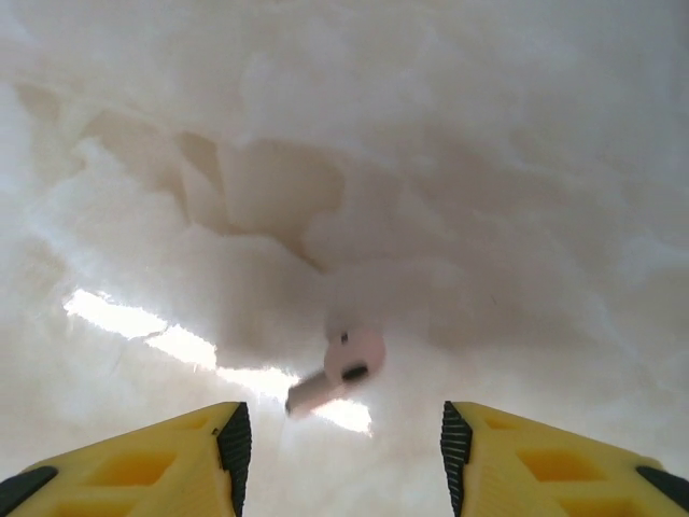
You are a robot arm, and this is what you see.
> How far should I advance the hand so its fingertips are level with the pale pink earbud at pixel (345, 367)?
2.0 cm
